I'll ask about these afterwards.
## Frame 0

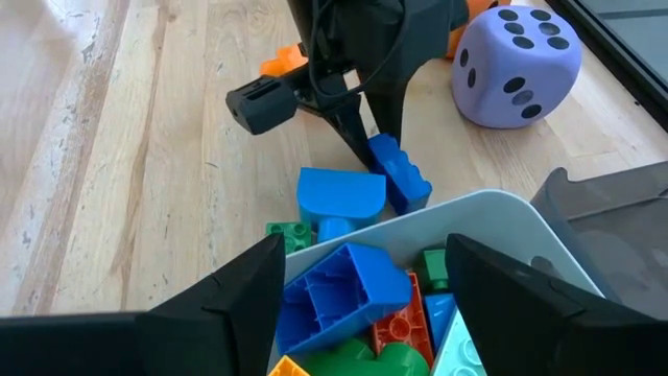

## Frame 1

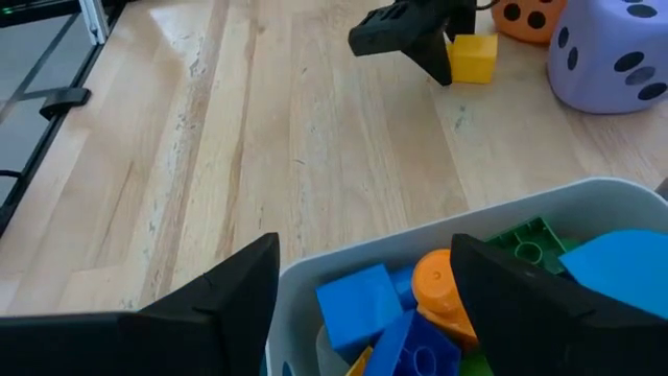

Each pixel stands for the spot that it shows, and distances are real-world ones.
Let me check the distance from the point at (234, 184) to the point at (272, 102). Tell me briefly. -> My estimate is 102 millimeters.
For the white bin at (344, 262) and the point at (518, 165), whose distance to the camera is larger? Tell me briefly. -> My answer is the point at (518, 165).
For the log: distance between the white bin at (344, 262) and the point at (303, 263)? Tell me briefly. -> Just about 22 millimeters.
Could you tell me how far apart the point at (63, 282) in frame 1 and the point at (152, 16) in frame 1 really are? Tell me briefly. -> About 406 millimeters apart.
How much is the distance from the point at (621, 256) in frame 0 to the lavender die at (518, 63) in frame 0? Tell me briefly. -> Around 164 millimeters, point to point.
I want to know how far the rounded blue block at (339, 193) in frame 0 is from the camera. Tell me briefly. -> 242 millimeters, roughly.
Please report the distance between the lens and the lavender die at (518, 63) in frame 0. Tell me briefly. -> Looks like 257 millimeters.
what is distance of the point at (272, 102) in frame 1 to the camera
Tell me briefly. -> Depth: 350 millimeters.
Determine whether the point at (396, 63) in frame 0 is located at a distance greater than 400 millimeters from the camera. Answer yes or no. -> no
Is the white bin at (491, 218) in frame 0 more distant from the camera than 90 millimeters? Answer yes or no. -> yes
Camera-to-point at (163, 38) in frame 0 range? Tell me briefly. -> Its depth is about 371 millimeters.
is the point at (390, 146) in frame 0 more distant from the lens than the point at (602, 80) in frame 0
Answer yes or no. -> no
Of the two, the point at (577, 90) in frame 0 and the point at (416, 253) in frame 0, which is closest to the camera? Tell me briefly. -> Should be the point at (416, 253) in frame 0.
